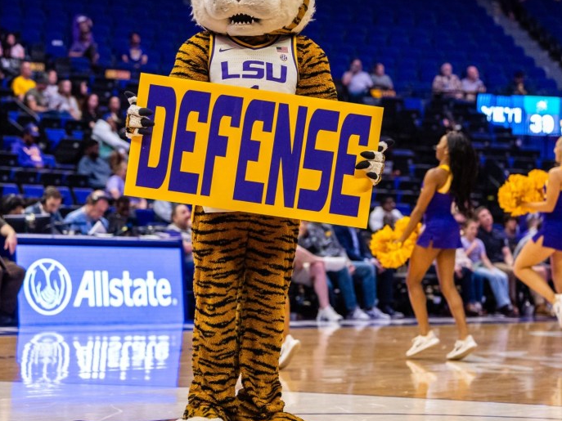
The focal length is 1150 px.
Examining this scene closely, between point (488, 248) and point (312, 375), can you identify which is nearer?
point (312, 375)

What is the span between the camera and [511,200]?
30.3ft

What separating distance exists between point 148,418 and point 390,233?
426cm

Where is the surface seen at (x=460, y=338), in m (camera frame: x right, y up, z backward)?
(1.32, -0.94, -8.45)

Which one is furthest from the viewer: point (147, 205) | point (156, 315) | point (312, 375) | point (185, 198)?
point (147, 205)

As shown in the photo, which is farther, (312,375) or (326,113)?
(312,375)

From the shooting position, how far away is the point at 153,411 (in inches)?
210

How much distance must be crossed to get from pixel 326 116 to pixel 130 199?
7963mm

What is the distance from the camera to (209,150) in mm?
4492

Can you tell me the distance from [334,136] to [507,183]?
512cm

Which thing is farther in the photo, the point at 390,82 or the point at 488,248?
the point at 390,82

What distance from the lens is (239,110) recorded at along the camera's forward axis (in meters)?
4.47

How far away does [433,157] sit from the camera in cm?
1714

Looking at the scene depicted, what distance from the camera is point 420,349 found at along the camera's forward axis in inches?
330

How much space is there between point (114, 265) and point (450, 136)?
363cm

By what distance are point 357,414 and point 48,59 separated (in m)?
12.3

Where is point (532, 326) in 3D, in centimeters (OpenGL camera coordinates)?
(265, -122, -1211)

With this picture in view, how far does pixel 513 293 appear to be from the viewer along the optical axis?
1391 centimetres

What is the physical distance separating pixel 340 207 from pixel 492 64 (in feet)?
59.0

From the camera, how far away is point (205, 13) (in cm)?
456

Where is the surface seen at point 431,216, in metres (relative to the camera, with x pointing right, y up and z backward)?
(1.10, -0.04, -8.43)

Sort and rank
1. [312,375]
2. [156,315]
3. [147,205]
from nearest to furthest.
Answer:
1. [312,375]
2. [156,315]
3. [147,205]

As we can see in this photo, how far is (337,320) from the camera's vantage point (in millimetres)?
11786
